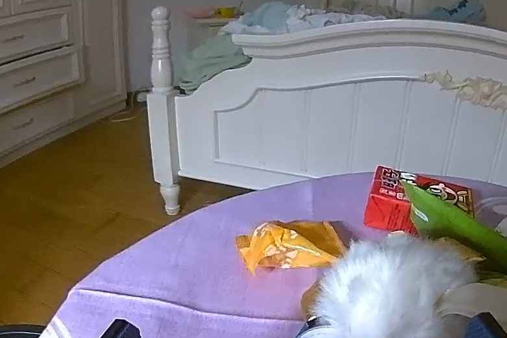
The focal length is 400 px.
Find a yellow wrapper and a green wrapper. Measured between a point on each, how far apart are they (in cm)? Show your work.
Yellow wrapper: at (277, 243), depth ≈ 25.4 cm
Green wrapper: at (435, 219), depth ≈ 24.3 cm
Gap in the image plane ≈ 10.1 cm
Depth gap = 25.4 - 24.3 = 1.1 cm
Distance = √(gap in the image plane² + depth gap²) = √(10.1² + 1.1²) = 10.2 cm
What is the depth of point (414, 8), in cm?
253.6
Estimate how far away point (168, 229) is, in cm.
29.7
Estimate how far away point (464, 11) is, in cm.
225.2
